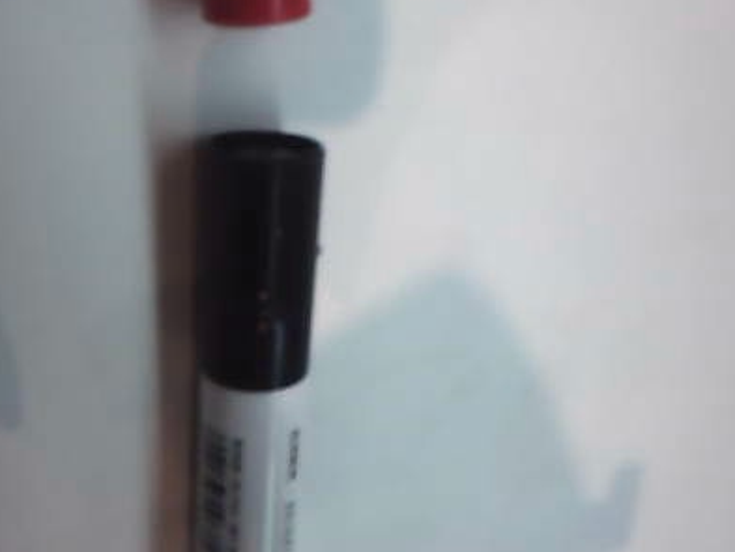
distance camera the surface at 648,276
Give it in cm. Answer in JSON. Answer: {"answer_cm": 15.4}
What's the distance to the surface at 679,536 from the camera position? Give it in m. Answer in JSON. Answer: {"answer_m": 0.185}
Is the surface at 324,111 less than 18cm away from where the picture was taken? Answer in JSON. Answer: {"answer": true}
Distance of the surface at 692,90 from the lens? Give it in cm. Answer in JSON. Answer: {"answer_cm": 14.2}
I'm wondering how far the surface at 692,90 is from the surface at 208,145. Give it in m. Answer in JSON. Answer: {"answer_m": 0.082}
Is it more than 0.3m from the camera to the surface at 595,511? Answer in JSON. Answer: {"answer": false}
